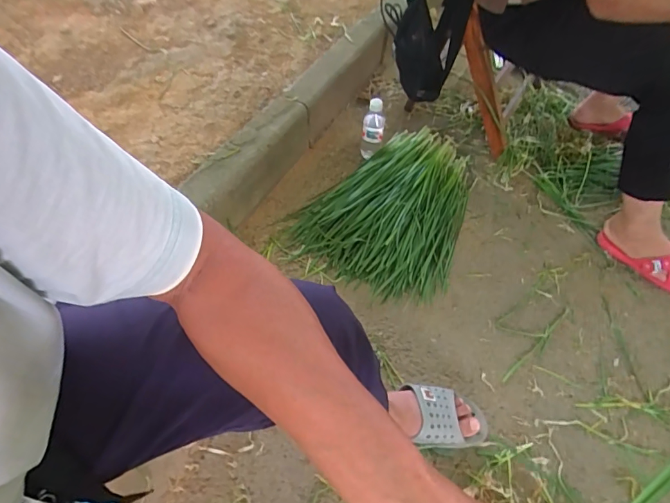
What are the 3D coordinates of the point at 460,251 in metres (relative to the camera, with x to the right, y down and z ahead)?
(0.301, 0.001, 1.026)

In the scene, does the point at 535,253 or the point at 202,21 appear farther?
the point at 202,21

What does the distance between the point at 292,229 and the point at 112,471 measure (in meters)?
0.688

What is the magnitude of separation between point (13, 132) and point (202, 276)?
0.144 metres

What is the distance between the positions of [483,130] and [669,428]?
0.834 m

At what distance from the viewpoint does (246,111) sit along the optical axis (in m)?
1.115

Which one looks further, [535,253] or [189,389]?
[535,253]

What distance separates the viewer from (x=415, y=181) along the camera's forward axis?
3.372 feet

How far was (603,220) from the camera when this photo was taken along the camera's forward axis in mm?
1080

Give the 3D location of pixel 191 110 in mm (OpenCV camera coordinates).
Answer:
(-369, -364, 1096)

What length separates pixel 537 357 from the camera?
86.3 cm

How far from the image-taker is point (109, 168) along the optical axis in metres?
0.252

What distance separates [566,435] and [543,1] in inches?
33.67

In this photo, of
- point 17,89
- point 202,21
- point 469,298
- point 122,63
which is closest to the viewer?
point 17,89

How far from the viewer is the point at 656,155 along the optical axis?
2.757ft

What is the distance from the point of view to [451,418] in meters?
0.748

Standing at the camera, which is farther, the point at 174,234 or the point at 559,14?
the point at 559,14

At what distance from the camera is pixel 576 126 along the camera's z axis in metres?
1.293

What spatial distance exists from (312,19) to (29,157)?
144.7cm

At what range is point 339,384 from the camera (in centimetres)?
28.3

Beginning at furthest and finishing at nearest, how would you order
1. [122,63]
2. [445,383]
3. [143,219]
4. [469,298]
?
[122,63], [469,298], [445,383], [143,219]

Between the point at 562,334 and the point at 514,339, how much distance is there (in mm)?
104

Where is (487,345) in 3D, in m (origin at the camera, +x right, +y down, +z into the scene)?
(0.316, 0.194, 0.885)
